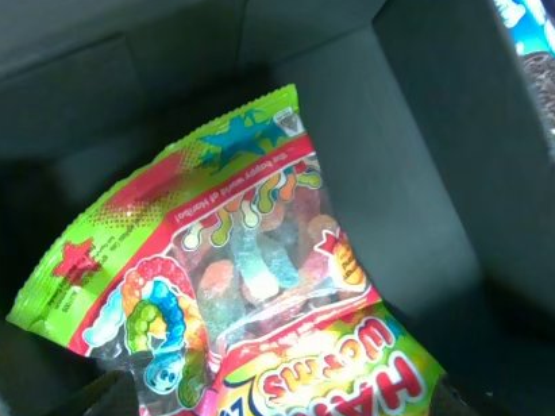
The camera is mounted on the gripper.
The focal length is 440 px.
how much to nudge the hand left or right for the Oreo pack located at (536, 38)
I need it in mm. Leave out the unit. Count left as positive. -115
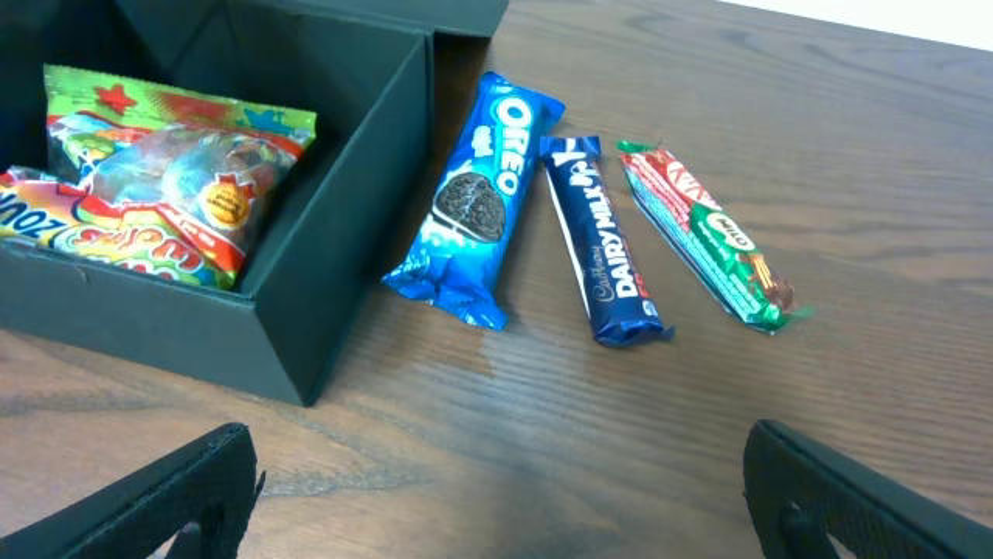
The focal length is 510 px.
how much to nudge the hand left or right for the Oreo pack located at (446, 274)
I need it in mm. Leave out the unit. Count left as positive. +21
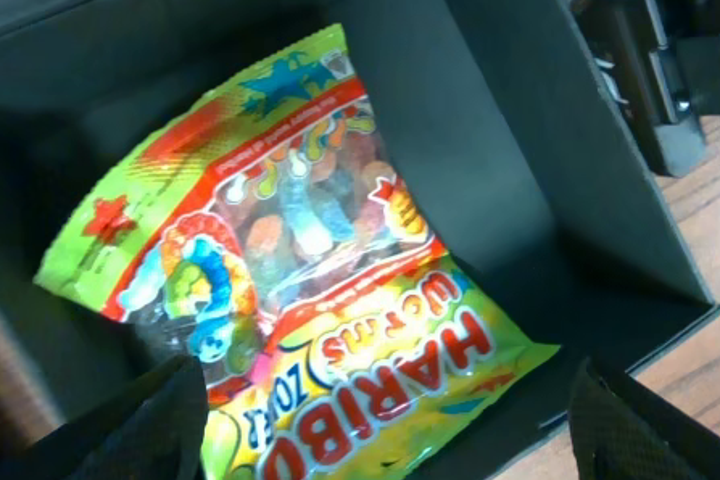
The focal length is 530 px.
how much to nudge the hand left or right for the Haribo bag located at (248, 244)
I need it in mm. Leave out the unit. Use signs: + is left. +51
